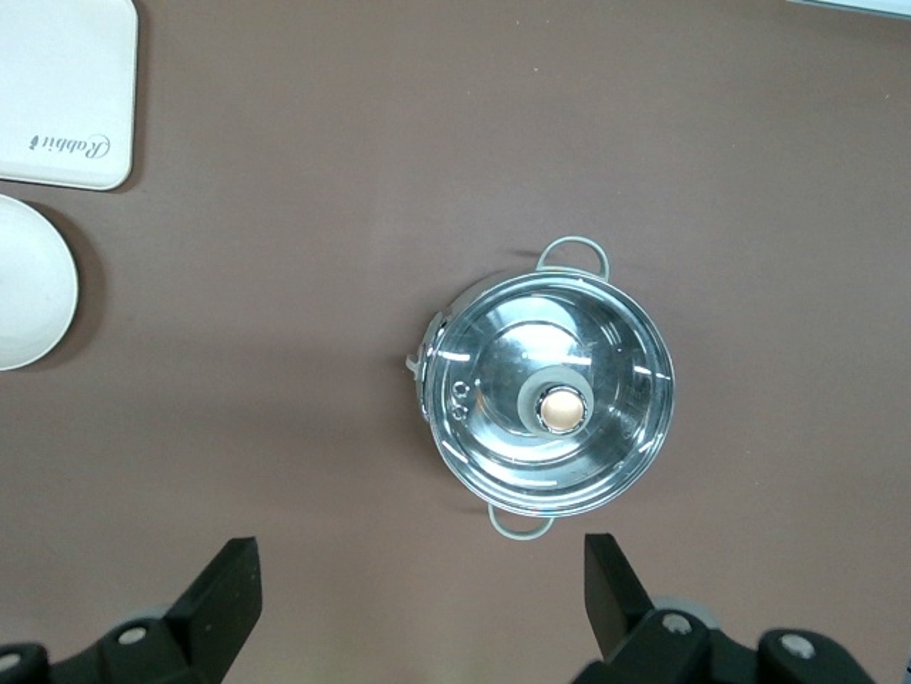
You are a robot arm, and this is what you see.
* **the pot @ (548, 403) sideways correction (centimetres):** 9.2 right
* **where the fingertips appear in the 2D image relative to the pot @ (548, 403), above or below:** below
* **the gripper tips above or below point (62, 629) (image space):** above
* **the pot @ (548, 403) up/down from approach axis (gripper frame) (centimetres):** 2.8 down
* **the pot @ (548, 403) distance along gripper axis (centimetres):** 31.3
